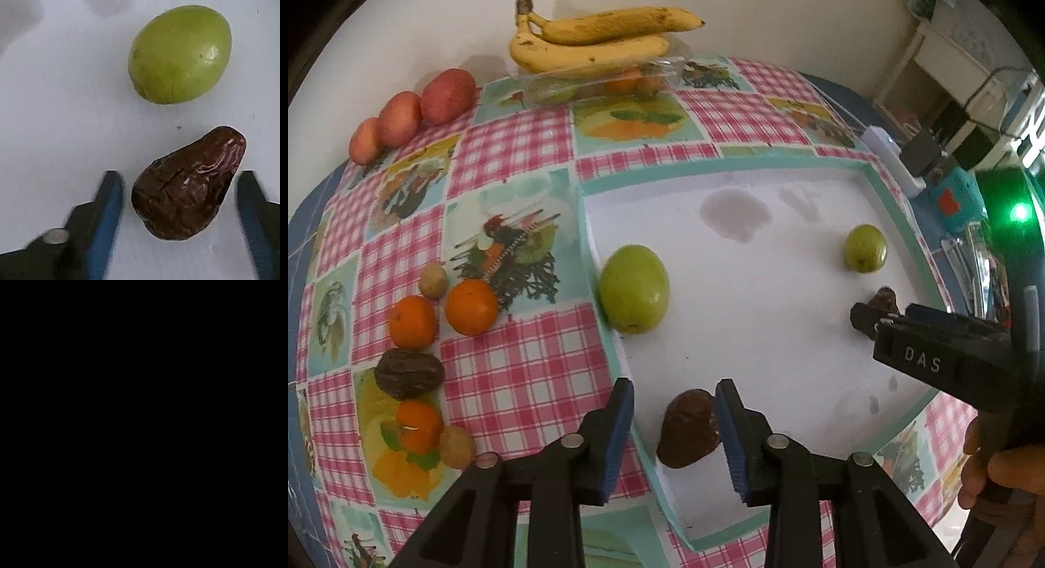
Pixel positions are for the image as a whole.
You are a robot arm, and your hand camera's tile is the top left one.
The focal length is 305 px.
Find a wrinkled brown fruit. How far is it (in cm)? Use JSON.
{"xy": [189, 187], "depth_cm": 11.0}
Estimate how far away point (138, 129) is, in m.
0.143
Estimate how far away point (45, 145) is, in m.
0.140
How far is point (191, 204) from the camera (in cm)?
10.8
